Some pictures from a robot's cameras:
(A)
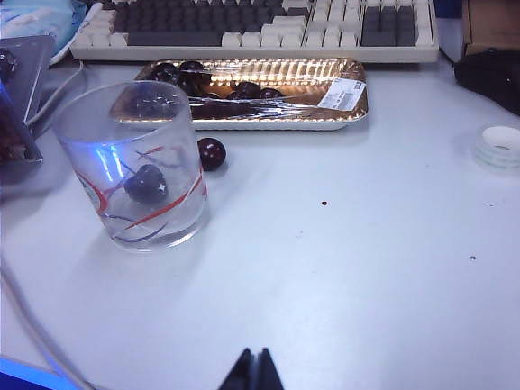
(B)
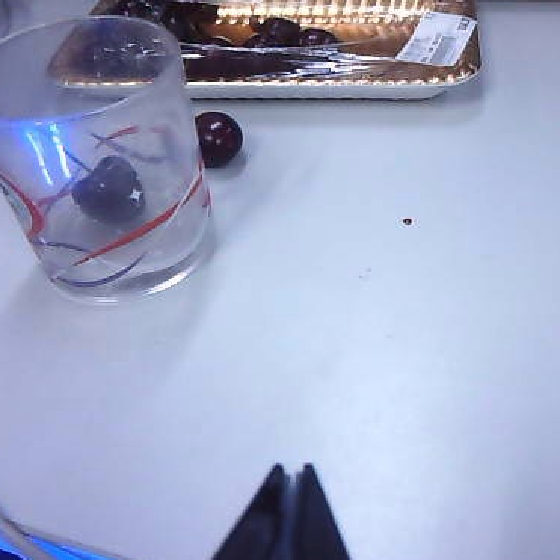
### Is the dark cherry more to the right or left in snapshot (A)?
left

